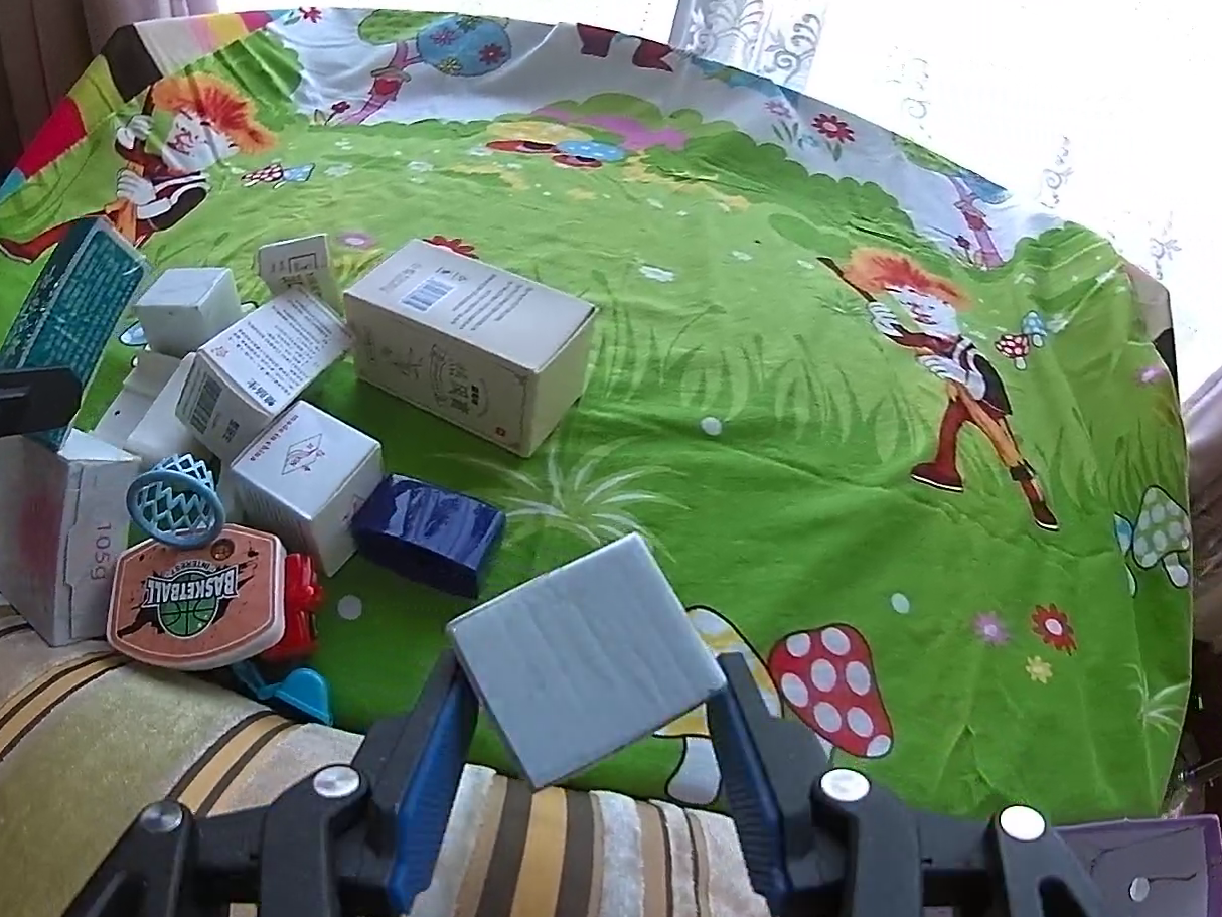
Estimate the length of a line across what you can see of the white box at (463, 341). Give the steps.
Actual size ≈ 6.8 cm
Edge pixels: (432, 412), (497, 269)
Size in pixels = √((497 − 432)² + (412 − 269)²) = 157 px
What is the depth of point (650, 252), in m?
0.368
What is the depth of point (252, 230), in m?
0.335
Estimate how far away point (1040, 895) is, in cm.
5.0
